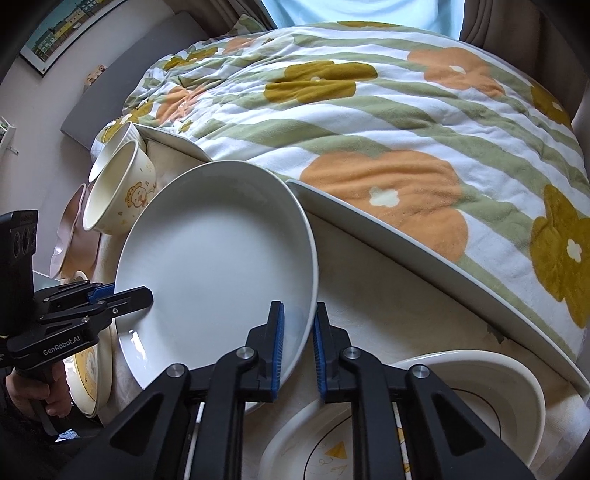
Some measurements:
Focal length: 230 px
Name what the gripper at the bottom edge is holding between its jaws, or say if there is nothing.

Nothing between its jaws

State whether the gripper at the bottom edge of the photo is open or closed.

The gripper is slightly open, with a gap between its two fingertips.

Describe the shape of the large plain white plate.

The plate is round.

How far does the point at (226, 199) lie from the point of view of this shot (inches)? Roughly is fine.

Roughly 6 inches

